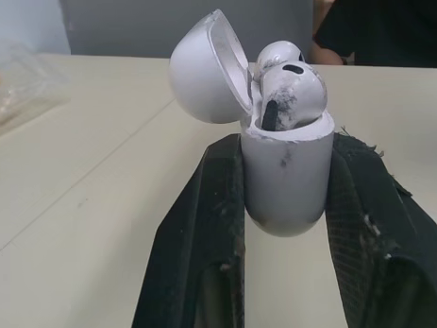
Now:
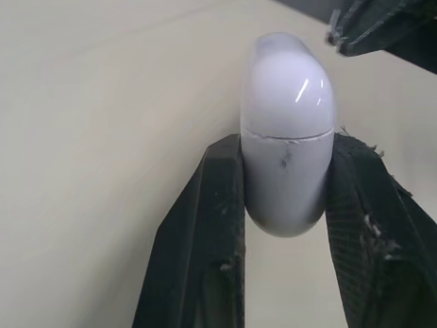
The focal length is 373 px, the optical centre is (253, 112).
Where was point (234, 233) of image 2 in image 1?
on the gripper
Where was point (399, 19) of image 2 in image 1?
on the gripper
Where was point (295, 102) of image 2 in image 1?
moved
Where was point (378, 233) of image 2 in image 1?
on the gripper
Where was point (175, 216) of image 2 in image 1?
on the gripper
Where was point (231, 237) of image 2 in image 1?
on the gripper
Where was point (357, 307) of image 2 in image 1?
on the gripper
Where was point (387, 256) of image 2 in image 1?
on the gripper
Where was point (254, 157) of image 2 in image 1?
on the gripper
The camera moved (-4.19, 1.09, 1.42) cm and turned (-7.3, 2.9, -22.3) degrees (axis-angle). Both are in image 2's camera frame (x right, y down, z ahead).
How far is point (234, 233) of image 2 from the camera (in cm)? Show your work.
Same point in image 1: it moves with the camera, so can't triangulate
Depth by eye ~ 6.2 cm
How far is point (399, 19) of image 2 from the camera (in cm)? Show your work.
Same point in image 1: it moves with the camera, so can't triangulate
Depth by eye ~ 9.3 cm
